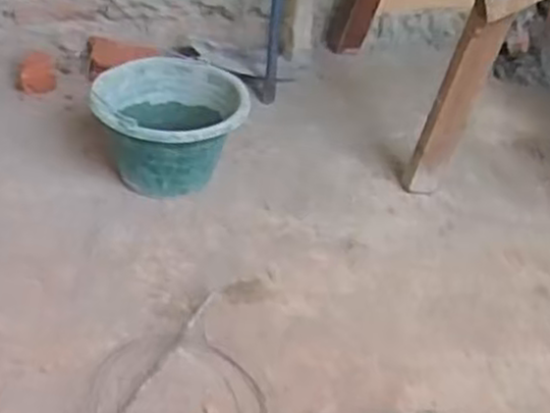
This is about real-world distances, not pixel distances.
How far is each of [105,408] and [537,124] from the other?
105.1 centimetres

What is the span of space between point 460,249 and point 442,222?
69mm

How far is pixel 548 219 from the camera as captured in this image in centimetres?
136.7

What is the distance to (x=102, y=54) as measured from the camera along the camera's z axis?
1.63 m

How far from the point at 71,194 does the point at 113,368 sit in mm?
410

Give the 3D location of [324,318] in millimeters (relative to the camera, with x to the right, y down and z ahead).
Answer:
(67, 160, 1111)

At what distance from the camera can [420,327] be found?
3.674 ft

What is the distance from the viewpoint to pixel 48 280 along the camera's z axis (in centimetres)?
111.6

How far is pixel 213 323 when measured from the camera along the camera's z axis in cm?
107.5

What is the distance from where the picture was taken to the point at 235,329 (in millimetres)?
1069

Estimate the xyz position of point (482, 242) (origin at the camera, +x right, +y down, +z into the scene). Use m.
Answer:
(0.327, 0.060, 1.299)

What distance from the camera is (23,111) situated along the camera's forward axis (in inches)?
58.18

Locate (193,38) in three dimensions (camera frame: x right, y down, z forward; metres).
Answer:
(-0.185, -0.368, 1.718)

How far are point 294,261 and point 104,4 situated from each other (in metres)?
0.77

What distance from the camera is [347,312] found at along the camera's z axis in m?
1.13

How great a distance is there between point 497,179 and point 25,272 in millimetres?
844

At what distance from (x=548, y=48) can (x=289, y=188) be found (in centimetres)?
77.4

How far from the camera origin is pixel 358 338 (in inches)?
42.85
